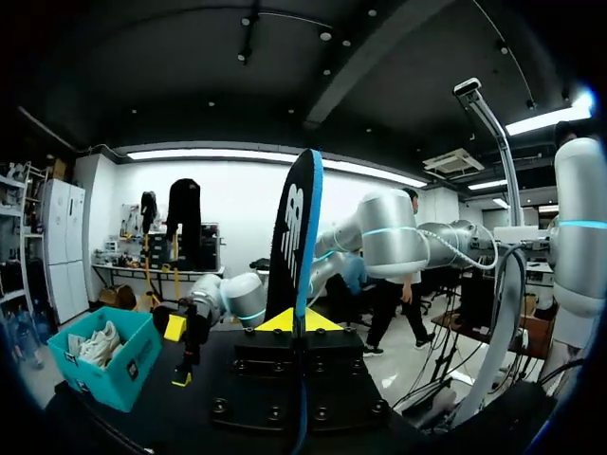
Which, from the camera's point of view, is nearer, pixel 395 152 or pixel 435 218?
pixel 395 152

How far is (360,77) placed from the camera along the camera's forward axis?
162.0 centimetres

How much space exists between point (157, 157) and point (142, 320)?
10.448 feet

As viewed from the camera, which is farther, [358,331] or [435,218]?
[435,218]

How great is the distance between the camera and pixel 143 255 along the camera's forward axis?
218.1 cm

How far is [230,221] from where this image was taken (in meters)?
3.018

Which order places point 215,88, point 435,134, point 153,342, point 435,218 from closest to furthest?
point 153,342
point 215,88
point 435,134
point 435,218

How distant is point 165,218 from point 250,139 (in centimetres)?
186.7

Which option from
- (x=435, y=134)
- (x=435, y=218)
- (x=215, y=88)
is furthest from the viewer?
(x=435, y=218)

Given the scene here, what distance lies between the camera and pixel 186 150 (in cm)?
248.9

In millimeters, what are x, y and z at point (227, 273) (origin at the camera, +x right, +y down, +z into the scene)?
(-1172, 645, 2954)

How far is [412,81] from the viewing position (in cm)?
176.6

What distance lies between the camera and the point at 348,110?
9.167 feet

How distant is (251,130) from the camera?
2.812 metres

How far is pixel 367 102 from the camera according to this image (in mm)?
2498

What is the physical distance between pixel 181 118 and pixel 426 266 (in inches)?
140.27

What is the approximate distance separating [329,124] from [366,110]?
750 mm

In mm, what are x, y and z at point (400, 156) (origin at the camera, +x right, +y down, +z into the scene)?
(2074, -1586, 3635)

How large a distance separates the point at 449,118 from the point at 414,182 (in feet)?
6.265

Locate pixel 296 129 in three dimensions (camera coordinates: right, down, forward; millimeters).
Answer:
(-92, -1719, 3035)

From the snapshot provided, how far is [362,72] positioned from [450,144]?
7.857 ft

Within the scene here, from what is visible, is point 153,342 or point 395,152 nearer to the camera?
point 153,342

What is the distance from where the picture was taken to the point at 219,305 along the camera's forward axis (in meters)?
0.426
